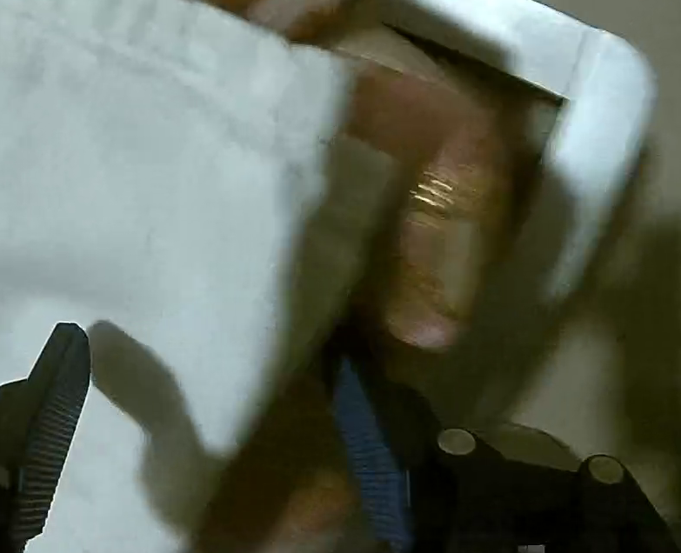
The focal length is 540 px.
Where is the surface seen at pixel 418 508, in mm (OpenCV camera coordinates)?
(12, 31, 68)

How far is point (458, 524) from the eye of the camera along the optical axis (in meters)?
0.062

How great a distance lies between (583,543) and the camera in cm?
5.7

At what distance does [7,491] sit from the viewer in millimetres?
59

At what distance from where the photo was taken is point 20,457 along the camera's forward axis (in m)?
0.065

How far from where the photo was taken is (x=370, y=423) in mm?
84

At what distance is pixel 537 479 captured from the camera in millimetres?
70

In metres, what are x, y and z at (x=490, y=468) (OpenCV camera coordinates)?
(0.023, 0.028, 0.072)

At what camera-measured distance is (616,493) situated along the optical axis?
64mm

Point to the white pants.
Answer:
(70, 165)

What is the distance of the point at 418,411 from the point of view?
84mm
